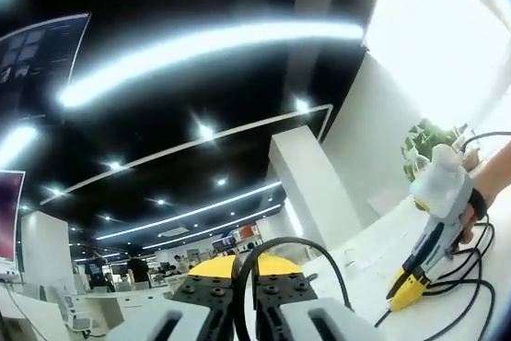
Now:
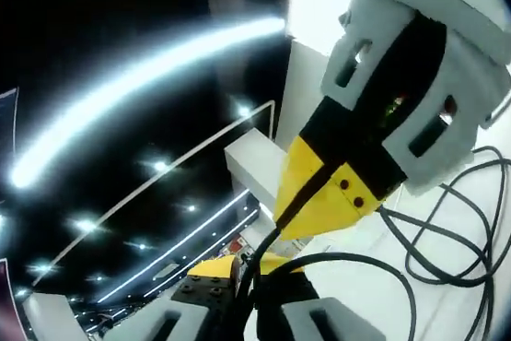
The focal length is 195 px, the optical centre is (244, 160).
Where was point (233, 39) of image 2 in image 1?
[311, 33]
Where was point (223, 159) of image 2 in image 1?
[267, 145]
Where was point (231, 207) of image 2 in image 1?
[257, 194]
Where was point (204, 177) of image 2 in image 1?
[243, 156]
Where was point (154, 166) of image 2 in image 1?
[200, 130]
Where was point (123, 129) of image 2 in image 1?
[181, 86]
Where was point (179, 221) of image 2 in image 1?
[203, 190]
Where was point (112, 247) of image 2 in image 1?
[132, 194]
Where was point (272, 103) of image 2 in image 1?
[329, 107]
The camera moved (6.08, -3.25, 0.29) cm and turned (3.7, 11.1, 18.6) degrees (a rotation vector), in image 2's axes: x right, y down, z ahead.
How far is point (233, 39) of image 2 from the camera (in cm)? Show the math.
Match in image 1: (311, 33)
Lens distortion: too large to triangulate
Estimated depth ≈ 206.5 cm
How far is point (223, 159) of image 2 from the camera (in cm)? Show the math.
Match in image 1: (267, 145)
Lens distortion: small
Without the rotation = (267, 145) rotated by (-3.7, -11.1, -18.6) degrees = (226, 157)
Shift in x = 226 − 223 = 3 px, too small to triangulate
Estimated depth ≈ 370.7 cm
